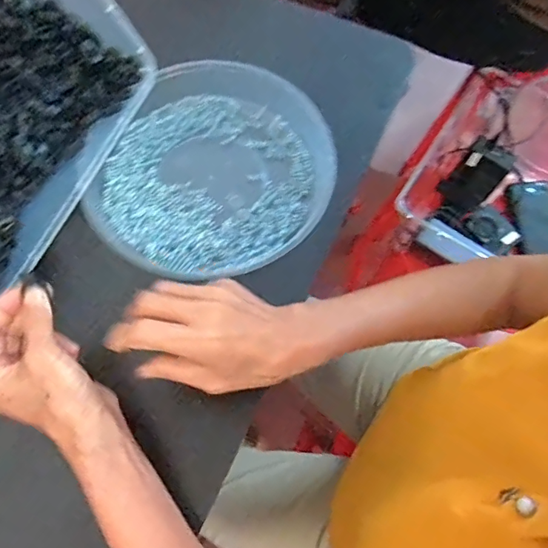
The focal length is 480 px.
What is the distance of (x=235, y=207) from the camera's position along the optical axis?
1.548 ft

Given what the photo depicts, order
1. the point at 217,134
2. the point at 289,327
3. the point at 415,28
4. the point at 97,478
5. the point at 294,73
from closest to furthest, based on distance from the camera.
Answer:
the point at 97,478 → the point at 289,327 → the point at 217,134 → the point at 294,73 → the point at 415,28

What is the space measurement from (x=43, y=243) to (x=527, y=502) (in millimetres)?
395

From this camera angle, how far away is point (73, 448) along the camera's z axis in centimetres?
30.6

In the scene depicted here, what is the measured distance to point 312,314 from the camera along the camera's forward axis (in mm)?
364

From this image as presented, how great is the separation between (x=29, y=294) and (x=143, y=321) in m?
0.093

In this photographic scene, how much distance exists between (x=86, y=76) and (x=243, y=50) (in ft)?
0.926

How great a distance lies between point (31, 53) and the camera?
43.6 cm

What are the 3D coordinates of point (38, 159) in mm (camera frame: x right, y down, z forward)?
(-216, -105, 440)

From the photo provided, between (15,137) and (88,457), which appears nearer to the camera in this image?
(88,457)

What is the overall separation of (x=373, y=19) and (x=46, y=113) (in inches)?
32.88

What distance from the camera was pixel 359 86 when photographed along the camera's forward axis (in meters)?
0.652

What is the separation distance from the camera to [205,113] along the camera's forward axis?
20.13 inches

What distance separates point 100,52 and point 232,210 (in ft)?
0.636

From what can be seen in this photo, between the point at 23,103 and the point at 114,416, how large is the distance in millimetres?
300

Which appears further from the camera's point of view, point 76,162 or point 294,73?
point 294,73

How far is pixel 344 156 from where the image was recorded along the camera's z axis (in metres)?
0.729

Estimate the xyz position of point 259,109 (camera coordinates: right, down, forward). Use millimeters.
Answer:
(-15, -174, 506)

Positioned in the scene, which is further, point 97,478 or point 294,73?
point 294,73

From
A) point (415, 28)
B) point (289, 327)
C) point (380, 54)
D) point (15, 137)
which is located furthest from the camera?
point (415, 28)

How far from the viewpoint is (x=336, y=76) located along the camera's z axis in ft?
2.147

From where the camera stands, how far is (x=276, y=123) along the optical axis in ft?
1.655

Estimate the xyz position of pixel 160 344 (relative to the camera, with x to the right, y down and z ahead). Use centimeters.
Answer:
(-7.2, 4.5, 30.6)
